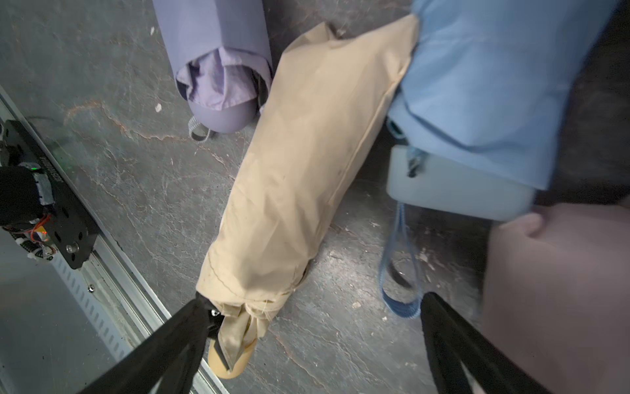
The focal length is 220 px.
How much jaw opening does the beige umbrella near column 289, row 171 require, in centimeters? Roughly 5.3 centimeters
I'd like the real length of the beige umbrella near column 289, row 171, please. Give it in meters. Roughly 0.174 meters
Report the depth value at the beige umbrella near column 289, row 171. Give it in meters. Roughly 0.101 meters
